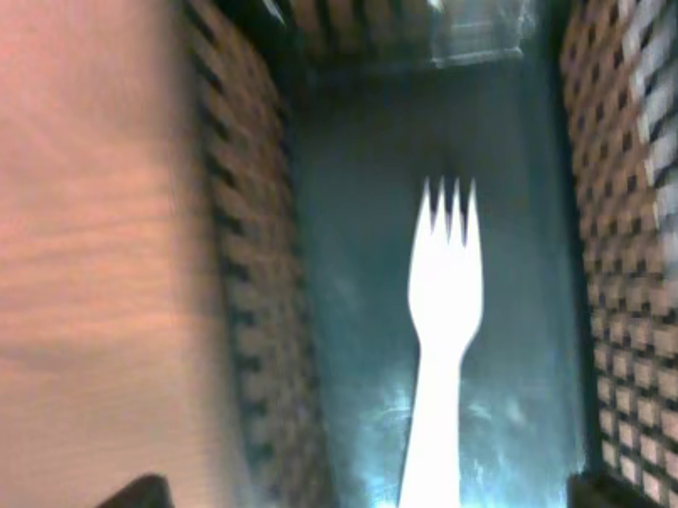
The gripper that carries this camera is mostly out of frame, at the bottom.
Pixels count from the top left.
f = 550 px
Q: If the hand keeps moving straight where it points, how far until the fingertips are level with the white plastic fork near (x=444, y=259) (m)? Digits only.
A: 0.122
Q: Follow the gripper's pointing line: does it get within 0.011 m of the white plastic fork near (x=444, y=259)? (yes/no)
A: no
